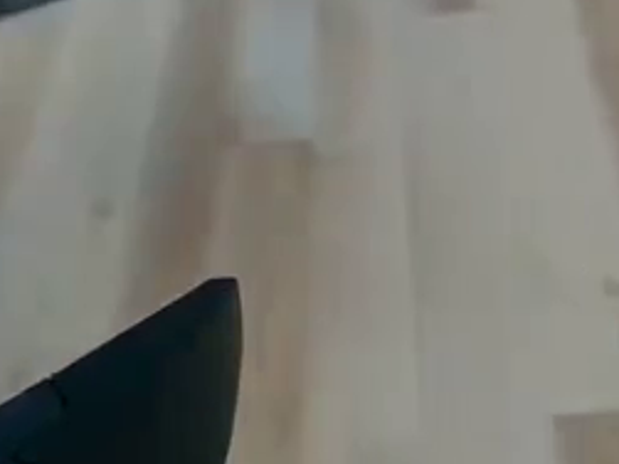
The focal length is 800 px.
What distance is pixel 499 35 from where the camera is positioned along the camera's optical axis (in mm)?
411

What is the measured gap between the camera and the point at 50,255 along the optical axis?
14.86 inches

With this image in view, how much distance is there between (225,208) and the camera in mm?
375

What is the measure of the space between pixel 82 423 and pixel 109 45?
0.420m

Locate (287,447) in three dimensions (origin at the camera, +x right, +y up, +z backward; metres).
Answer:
(-0.008, -0.080, -0.305)

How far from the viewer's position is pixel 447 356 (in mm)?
314

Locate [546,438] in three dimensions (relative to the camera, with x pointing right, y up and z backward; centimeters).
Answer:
(8.6, -7.4, -28.9)

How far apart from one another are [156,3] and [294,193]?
0.582 feet

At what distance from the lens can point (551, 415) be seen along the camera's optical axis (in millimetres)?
293

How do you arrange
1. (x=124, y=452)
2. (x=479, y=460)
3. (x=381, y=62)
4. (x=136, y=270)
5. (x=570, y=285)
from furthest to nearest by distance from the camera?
1. (x=381, y=62)
2. (x=136, y=270)
3. (x=570, y=285)
4. (x=479, y=460)
5. (x=124, y=452)

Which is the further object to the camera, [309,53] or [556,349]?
[309,53]

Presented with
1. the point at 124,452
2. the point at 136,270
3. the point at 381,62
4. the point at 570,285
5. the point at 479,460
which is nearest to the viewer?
the point at 124,452

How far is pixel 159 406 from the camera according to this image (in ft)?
0.254

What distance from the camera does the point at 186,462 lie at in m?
0.086

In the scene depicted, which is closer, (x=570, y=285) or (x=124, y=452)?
(x=124, y=452)

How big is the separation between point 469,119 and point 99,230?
0.601ft

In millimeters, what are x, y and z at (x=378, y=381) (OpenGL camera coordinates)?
(27, -57, -313)

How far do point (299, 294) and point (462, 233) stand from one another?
0.246 feet

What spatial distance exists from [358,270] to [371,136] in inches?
2.96

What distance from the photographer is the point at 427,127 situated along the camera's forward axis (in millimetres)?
383

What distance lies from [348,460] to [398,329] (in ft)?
0.181

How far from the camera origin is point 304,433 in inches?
12.09

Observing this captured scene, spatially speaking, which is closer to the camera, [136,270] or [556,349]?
[556,349]
